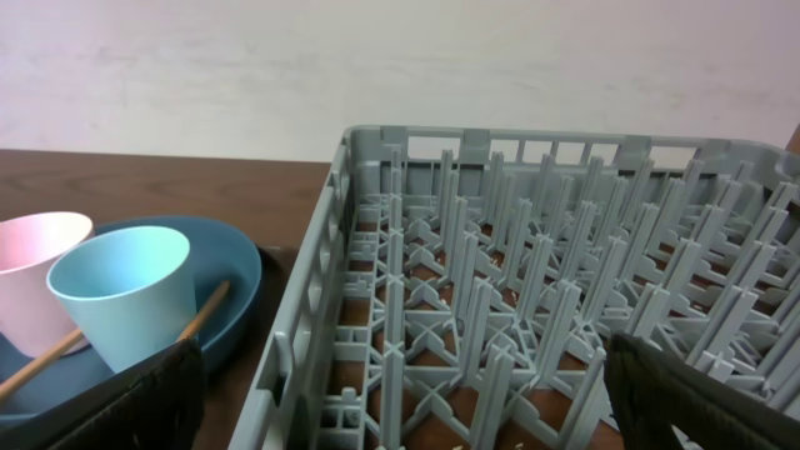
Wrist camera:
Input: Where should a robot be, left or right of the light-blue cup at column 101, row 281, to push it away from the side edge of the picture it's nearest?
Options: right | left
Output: left
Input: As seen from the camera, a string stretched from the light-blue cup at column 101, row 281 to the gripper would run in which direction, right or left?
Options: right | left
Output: right
